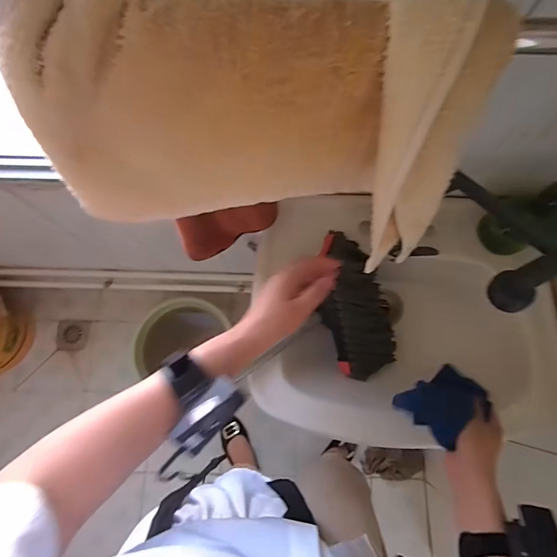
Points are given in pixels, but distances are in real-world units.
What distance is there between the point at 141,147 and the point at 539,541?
0.508 m

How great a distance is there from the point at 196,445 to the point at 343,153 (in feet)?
0.898

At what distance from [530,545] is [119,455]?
0.403 m

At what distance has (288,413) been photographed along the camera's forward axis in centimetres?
63.6

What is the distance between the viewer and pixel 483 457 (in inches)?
18.39

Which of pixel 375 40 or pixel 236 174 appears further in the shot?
pixel 236 174

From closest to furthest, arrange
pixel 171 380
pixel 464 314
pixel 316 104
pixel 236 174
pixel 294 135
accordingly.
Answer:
pixel 316 104, pixel 294 135, pixel 236 174, pixel 171 380, pixel 464 314

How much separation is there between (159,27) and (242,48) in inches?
1.47

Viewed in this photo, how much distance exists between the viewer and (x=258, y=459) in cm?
130.5

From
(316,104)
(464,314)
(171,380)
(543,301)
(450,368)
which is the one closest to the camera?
(316,104)

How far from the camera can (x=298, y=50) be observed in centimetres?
17.2

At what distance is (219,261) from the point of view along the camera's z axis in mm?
1254

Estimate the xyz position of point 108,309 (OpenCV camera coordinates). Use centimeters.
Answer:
(-65.4, 11.7, 147.6)

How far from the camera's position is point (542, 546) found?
0.385m

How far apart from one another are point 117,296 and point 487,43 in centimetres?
148.6

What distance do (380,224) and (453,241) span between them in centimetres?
55.0

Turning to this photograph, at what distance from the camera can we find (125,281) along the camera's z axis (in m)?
1.251

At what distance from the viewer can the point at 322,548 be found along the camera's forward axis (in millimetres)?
343

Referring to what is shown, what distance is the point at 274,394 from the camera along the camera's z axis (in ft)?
2.060

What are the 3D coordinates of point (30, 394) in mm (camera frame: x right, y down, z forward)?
(-855, 396, 1342)

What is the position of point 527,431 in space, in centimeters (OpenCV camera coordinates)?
(42.0, 25.6, 65.1)

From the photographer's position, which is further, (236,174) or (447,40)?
(236,174)

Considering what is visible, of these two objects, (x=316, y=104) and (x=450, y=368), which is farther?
(x=450, y=368)
